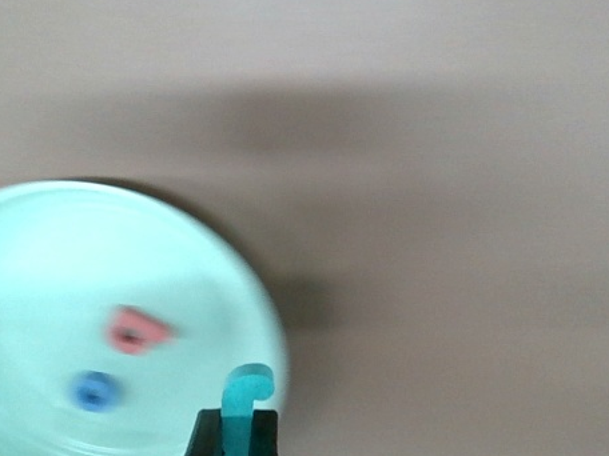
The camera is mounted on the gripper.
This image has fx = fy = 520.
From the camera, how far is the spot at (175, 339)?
0.277 m
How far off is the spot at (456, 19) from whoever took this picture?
0.237 m
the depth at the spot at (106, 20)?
0.232 m
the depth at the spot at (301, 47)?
0.239 m
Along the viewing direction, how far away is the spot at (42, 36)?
0.233 m
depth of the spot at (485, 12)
0.237 m
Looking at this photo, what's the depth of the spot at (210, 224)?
0.265 m
